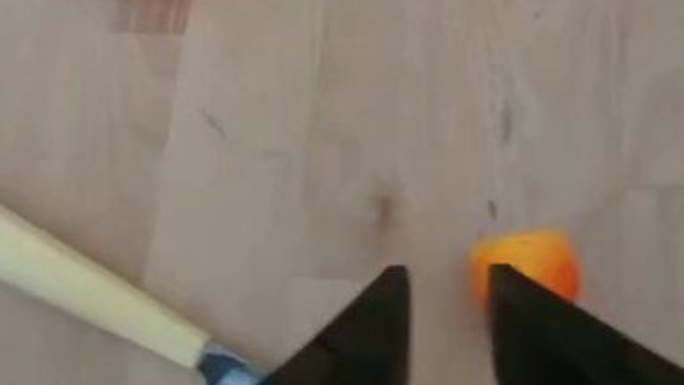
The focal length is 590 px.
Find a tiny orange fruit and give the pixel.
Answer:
(526, 261)

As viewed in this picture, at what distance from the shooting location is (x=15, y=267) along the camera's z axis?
17.7cm

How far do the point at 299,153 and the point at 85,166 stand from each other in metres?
0.07

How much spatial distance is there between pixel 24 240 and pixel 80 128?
41 mm

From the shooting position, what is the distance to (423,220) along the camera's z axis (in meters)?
0.17

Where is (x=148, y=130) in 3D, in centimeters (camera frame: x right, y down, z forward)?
(-6.2, -2.0, 19.3)

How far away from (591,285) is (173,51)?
151 millimetres

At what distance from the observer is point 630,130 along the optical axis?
0.16 m

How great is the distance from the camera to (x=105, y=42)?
0.670 ft

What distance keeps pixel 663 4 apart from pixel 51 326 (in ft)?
0.70

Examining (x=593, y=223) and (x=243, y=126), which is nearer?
(x=593, y=223)

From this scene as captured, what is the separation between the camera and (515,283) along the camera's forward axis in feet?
0.30

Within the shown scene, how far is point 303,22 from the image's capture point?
0.627ft

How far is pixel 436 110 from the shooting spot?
176 mm

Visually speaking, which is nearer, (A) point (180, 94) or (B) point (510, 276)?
(B) point (510, 276)

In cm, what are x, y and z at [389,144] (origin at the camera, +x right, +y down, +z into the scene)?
(1.5, -1.5, 17.6)

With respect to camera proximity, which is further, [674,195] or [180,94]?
[180,94]

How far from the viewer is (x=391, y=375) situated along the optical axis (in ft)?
0.23
